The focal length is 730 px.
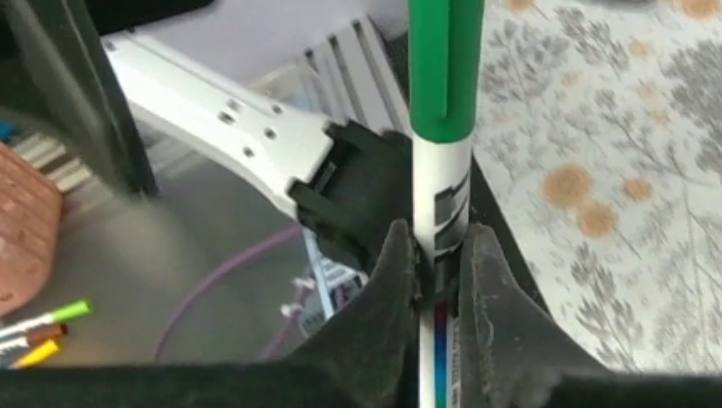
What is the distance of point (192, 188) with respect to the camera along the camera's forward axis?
757mm

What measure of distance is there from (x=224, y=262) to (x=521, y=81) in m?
0.32

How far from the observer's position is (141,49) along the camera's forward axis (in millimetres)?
496

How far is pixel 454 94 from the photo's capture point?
110mm

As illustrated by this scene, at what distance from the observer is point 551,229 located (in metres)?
0.55

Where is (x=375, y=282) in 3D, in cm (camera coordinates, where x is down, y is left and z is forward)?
(1.2, -0.2, 11.0)

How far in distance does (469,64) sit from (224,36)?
2.253ft

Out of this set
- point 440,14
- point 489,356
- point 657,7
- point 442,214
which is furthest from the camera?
point 657,7

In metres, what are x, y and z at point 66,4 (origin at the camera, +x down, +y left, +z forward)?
(-0.026, 0.038, 0.099)

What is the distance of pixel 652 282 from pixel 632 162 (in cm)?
10.2

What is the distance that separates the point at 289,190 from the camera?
1.543ft

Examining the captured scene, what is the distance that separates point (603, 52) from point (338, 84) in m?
0.27

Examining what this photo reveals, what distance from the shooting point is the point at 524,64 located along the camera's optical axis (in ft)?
2.10

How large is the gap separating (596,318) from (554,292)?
37 millimetres

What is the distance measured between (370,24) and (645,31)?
293 mm

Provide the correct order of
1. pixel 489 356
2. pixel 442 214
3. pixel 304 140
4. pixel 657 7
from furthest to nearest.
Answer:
pixel 657 7 > pixel 304 140 > pixel 442 214 > pixel 489 356

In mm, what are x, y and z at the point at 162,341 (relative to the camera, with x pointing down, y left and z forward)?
(119, 171, 670)

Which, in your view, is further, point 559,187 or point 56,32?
point 559,187

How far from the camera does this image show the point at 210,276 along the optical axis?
68.2 centimetres

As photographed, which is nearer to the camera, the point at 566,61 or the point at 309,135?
the point at 309,135

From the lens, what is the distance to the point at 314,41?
0.79 m

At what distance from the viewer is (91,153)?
99 millimetres

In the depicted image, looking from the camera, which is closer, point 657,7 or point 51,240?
point 657,7
